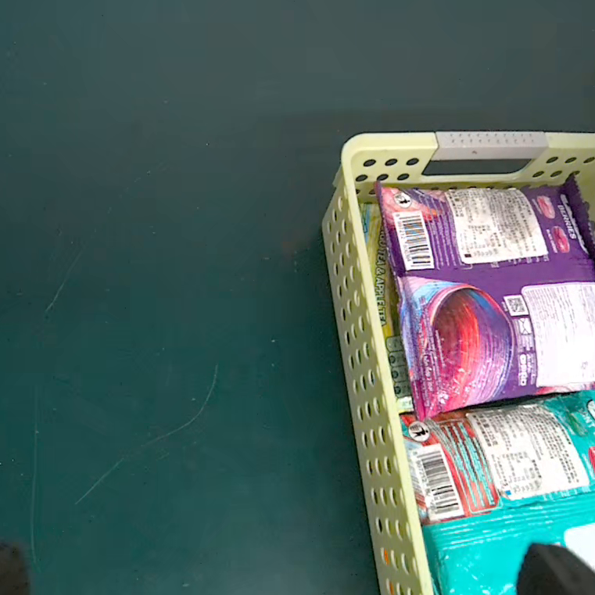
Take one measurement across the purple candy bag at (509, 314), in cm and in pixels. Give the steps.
Actual size ~ 12.2 cm
Edges: (488, 189), (523, 396)
Apparent size = sqrt((523 - 488)**2 + (396 - 189)**2) = 210 px
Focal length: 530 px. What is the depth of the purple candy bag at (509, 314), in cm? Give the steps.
Distance from the camera = focal length * actual size / apparent size = 530 * 12.2 / 210 = 30.8 cm
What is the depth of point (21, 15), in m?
0.40
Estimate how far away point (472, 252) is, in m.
0.32
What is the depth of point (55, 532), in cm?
29.0
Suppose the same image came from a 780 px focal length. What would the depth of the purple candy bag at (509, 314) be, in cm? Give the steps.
Distance from the camera = focal length * actual size / apparent size = 780 * 12.2 / 210 = 45.3 cm
